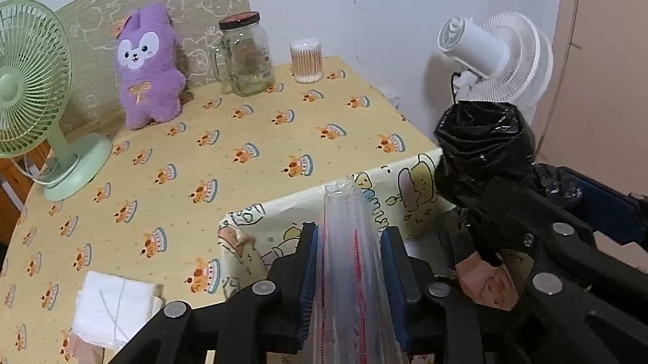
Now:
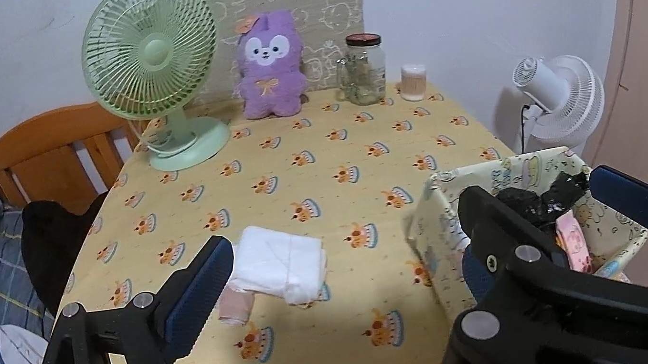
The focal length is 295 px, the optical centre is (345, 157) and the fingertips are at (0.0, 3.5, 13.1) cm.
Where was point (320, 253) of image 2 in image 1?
[150, 303]
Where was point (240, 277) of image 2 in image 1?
[80, 330]
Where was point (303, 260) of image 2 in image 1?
[130, 313]
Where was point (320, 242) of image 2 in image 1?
[152, 288]
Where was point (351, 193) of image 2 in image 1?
[203, 217]
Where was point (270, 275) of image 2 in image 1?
[101, 330]
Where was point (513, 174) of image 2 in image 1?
[381, 194]
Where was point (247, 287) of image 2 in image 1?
[90, 341]
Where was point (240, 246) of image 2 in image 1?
[81, 296]
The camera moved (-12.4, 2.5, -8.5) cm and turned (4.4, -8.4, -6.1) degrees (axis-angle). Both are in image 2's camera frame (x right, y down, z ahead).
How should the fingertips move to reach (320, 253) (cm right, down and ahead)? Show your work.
In image 1: (150, 303)
Lens distortion: too large to triangulate
Depth ≈ 28.2 cm
Right of the camera ≈ -2.5 cm
Down from the camera ≈ 9.6 cm
Offset = (right, down, depth) - fingertips = (-2.5, 9.6, 28.2) - (0.0, 3.5, 13.1) = (-2.5, 6.1, 15.1) cm
Between the fingers? no
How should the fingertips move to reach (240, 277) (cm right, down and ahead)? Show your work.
In image 1: (80, 330)
Lens distortion: too large to triangulate
Depth ≈ 24.8 cm
Right of the camera ≈ -9.9 cm
Down from the camera ≈ 11.3 cm
Offset = (right, down, depth) - fingertips = (-9.9, 11.3, 24.8) - (0.0, 3.5, 13.1) = (-9.9, 7.8, 11.7) cm
Between the fingers? no
